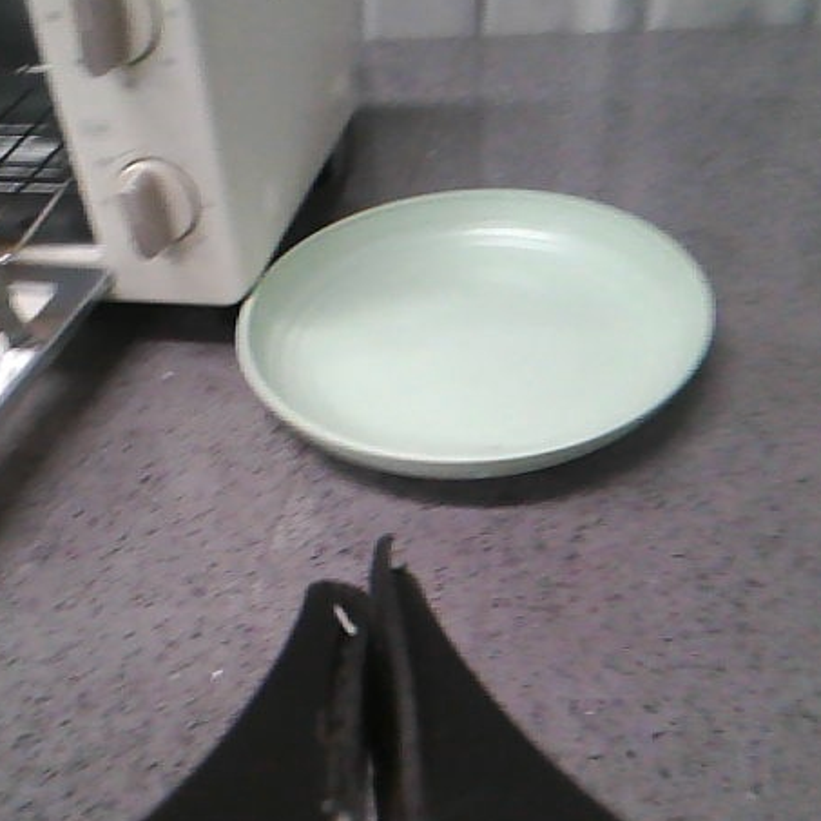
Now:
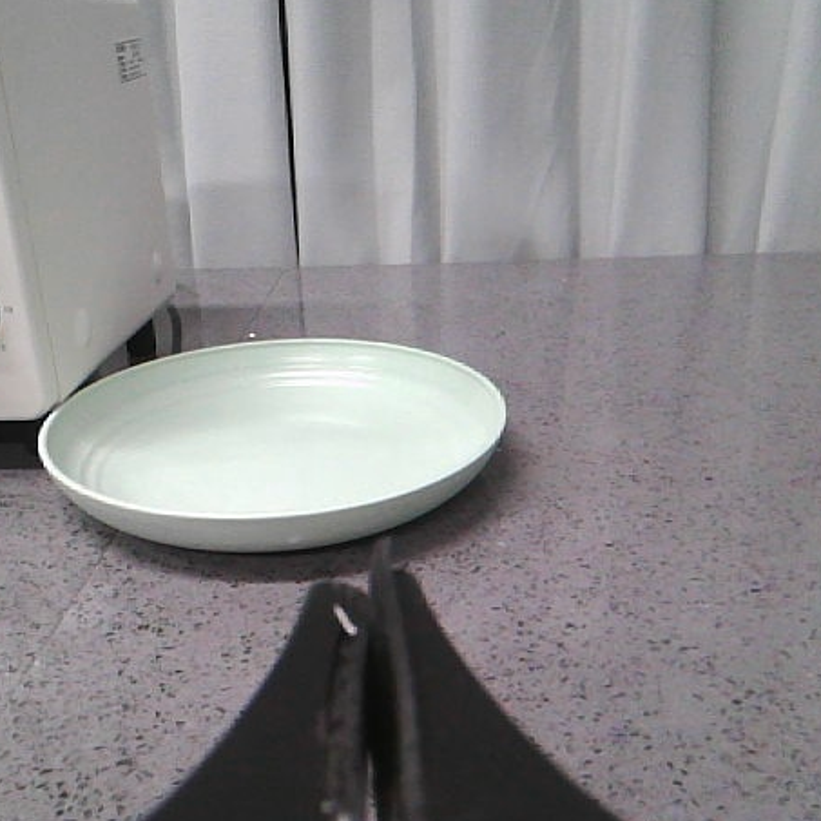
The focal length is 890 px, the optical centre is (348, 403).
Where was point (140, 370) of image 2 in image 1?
[326, 236]
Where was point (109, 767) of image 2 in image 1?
hidden
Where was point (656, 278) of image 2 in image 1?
out of view
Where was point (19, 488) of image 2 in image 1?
[220, 368]
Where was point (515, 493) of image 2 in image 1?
[708, 404]
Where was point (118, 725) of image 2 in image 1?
hidden
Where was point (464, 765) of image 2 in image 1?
on the gripper
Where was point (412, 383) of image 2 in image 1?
[604, 252]
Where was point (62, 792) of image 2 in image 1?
hidden
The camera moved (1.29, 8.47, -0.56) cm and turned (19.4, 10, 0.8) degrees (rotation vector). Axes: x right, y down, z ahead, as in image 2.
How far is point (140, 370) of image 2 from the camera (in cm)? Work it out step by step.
In image 1: (326, 236)
Lens distortion: small
Without the rotation = (326, 236) rotated by (-19.4, -10, -0.8) degrees = (167, 542)
Disparity in y = 542 − 370 = 172 px
Pixels from centre = 542 − 403 = 139 px
Depth = (focal length × move down − pixels from centre × move ahead) ÷ disparity = (890 × 8.47 − 139 × (-0.56)) ÷ 172 = (7538.3 − (-77.84)) ÷ 172 = 7616.14 ÷ 172 = 44.3 cm
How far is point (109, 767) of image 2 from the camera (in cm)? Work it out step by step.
In image 1: hidden, so can't triangulate
Estimated depth ≈ 23.3 cm
